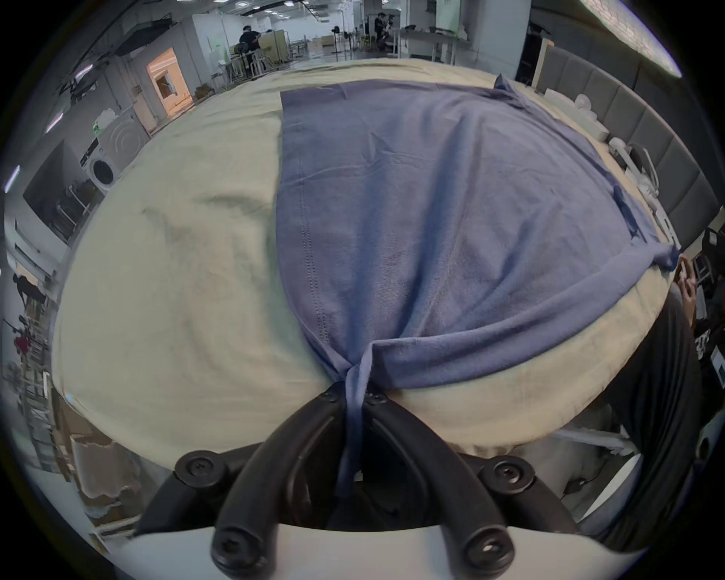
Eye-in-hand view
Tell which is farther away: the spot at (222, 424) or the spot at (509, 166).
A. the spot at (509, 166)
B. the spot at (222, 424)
A. the spot at (509, 166)
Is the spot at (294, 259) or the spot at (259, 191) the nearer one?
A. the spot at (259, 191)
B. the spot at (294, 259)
B. the spot at (294, 259)
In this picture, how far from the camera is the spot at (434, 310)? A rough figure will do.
4 inches
